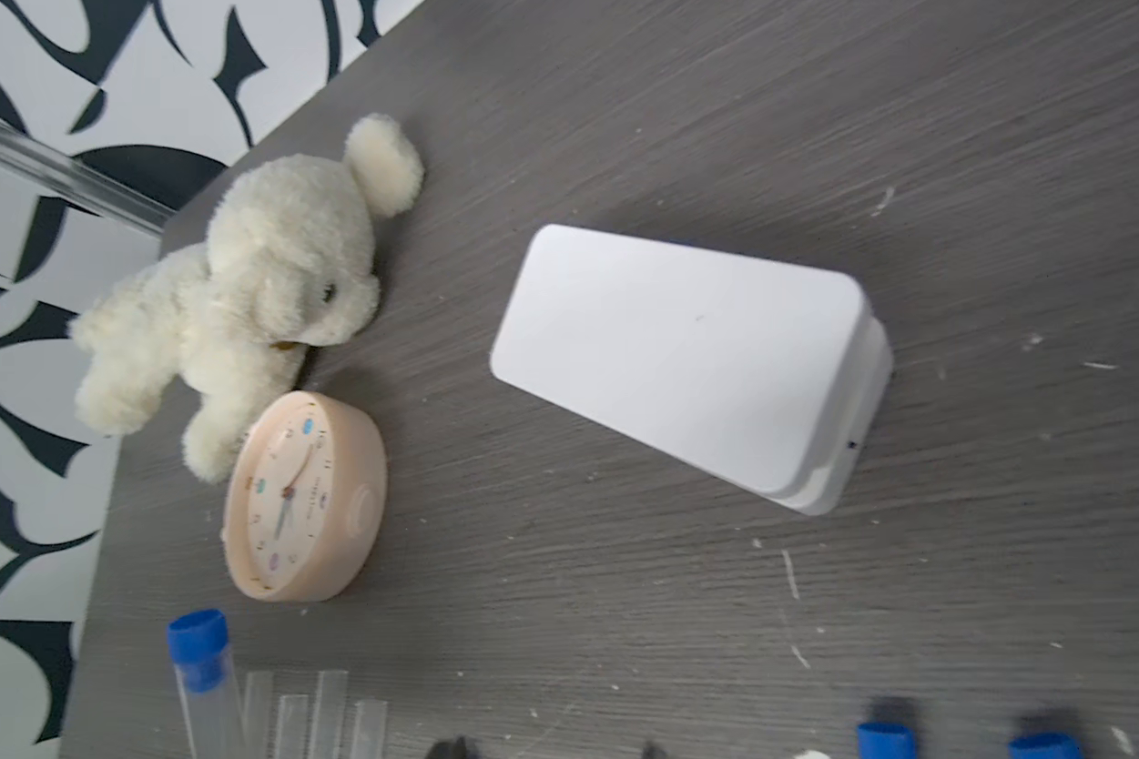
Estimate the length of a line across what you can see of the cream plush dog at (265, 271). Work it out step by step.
Real size ≈ 27.7 cm
Opposite edges: (117, 433), (400, 127)
Apparent size = √((400 − 117)² + (433 − 127)²) = 417 px
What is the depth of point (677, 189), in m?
0.299
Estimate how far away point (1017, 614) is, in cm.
18.5
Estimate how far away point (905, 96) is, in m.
0.240
